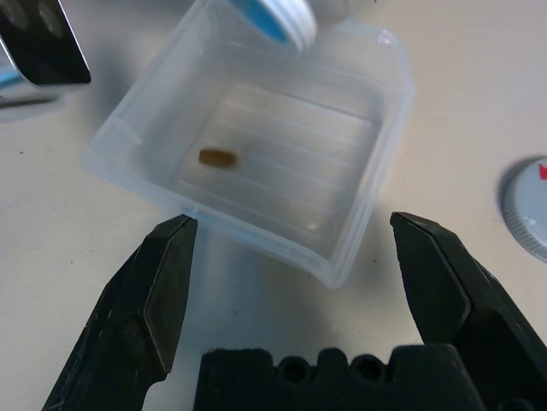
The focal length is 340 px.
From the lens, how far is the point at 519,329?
2.77 inches

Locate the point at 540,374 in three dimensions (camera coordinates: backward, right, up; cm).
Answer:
(-6.2, 5.1, -3.1)

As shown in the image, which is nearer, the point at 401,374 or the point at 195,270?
the point at 401,374

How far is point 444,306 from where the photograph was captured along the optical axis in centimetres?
8.8

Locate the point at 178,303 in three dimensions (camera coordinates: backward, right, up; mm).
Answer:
(-101, -27, -29)

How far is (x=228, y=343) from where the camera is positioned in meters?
0.15

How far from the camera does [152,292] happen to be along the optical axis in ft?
0.27

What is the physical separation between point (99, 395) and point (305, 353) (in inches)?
3.76

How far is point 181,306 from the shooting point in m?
0.10

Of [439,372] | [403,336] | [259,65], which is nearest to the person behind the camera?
[439,372]

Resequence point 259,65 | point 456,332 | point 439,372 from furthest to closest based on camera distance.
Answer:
point 259,65 → point 456,332 → point 439,372

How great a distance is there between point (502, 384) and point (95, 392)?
8.4 centimetres

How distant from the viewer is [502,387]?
0.07 metres

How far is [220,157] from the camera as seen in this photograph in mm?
184

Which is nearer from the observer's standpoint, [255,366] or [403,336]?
[255,366]

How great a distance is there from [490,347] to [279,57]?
0.18 m

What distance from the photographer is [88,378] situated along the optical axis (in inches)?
2.49

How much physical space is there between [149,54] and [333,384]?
0.794 ft

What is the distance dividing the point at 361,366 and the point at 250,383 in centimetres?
2.1

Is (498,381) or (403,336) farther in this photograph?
(403,336)

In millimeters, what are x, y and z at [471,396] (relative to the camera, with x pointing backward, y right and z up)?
(-55, 34, -31)

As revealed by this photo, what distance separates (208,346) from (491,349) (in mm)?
110

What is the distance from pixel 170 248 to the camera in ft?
0.32
